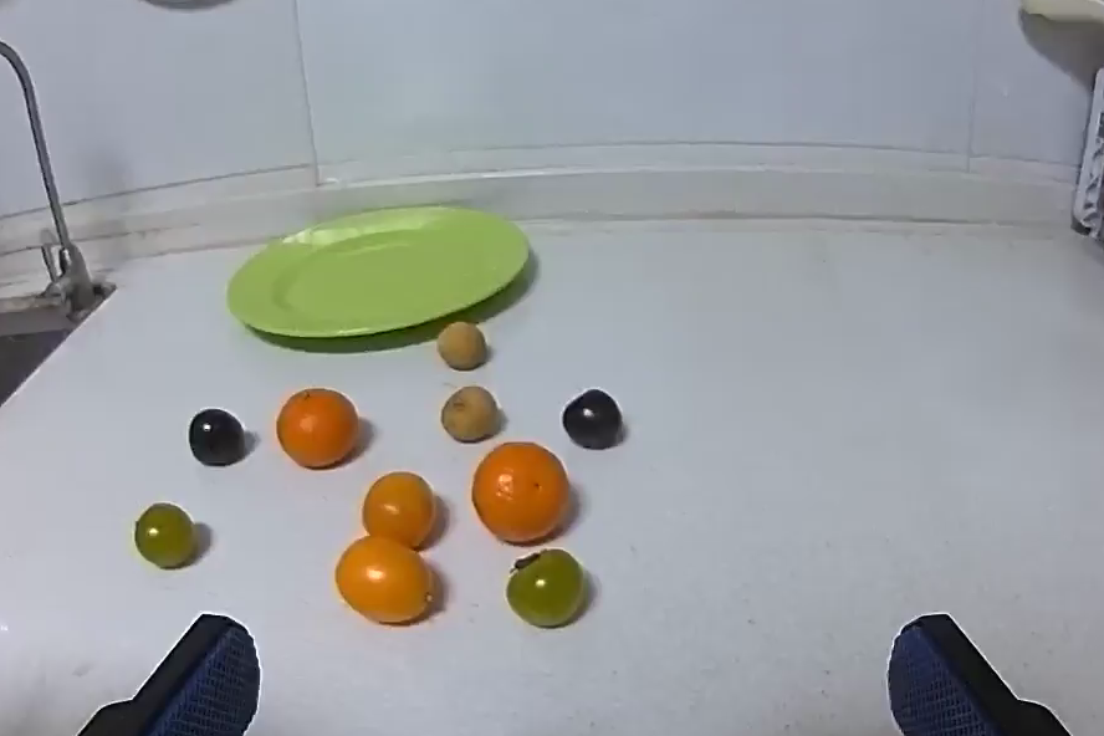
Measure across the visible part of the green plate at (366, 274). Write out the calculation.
Real size ≈ 21.8 cm
Opposite edges: (226, 300), (527, 244)
Size in pixels = √((527 − 226)² + (300 − 244)²) = 306 px
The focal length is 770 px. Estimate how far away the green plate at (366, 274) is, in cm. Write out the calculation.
Depth = focal length × real size / size in pixels = 770 × 21.8 / 306 = 54.9 cm
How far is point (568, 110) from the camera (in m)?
0.596
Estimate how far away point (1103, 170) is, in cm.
56.3
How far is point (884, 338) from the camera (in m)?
0.453
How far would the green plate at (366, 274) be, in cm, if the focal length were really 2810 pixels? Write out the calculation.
Depth = focal length × real size / size in pixels = 2810 × 21.8 / 306 = 200.2 cm
